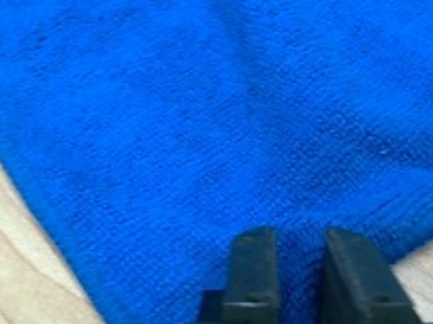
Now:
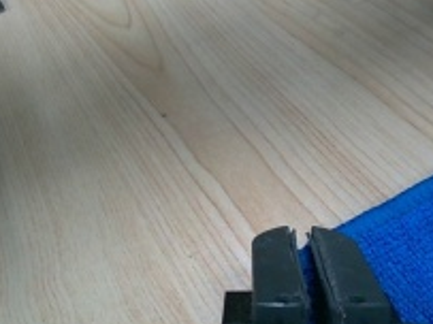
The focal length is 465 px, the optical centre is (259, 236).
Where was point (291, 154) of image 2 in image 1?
out of view
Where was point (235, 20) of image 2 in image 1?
out of view
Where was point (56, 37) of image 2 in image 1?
out of view
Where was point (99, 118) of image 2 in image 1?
out of view
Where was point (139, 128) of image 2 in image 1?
out of view
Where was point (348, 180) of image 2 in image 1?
out of view
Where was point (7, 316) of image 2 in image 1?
out of view
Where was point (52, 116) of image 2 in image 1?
out of view
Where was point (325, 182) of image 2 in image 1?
out of view
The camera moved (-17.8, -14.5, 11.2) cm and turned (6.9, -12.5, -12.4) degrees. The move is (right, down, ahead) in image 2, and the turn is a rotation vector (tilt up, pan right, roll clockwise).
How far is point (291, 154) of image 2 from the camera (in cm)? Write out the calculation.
In image 1: out of view, so can't triangulate
Estimated depth ≈ 15.9 cm
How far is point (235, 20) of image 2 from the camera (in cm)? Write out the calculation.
In image 1: out of view, so can't triangulate
Estimated depth ≈ 20.7 cm
